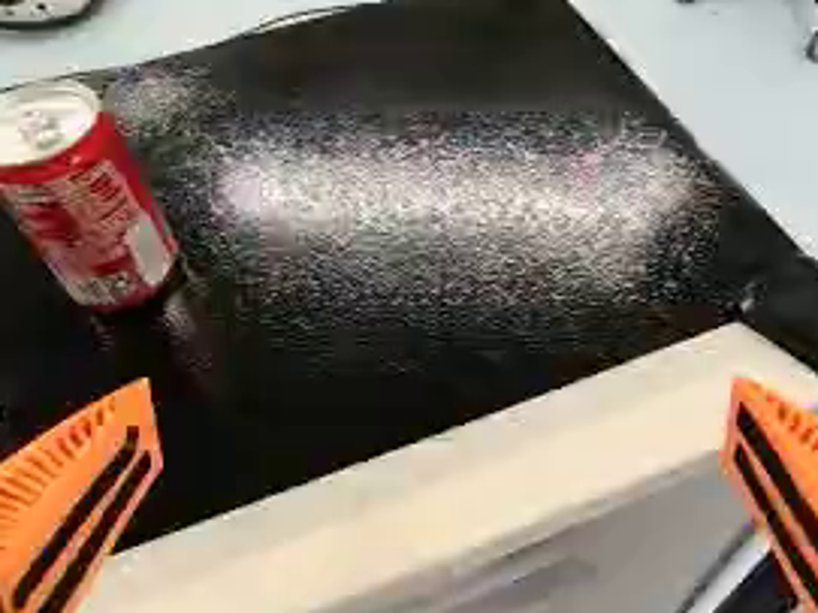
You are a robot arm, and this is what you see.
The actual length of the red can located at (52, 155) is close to 115 millimeters.
